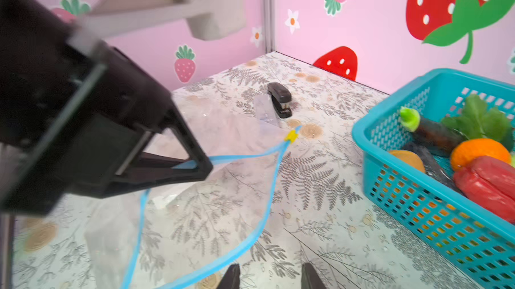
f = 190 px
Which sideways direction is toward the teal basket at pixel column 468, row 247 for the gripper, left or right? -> right
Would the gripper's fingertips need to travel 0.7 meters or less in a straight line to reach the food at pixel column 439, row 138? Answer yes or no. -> yes
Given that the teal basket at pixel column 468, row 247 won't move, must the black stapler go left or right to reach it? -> right
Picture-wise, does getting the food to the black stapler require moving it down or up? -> up
